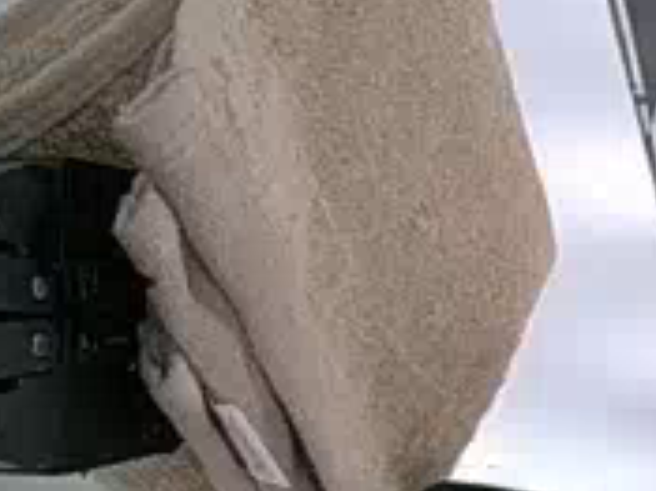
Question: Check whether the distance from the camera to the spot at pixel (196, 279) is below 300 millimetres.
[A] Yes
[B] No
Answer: A

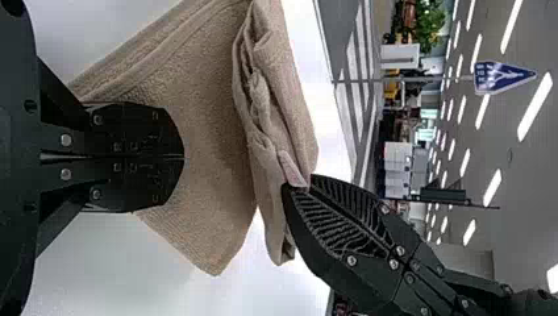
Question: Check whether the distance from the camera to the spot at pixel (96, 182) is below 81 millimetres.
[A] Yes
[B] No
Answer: B

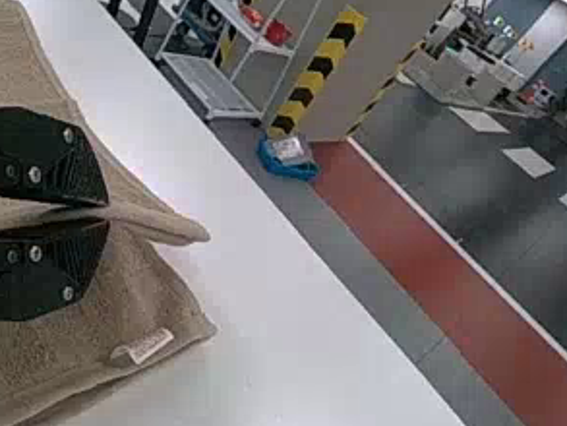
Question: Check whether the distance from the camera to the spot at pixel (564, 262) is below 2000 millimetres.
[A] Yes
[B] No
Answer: B

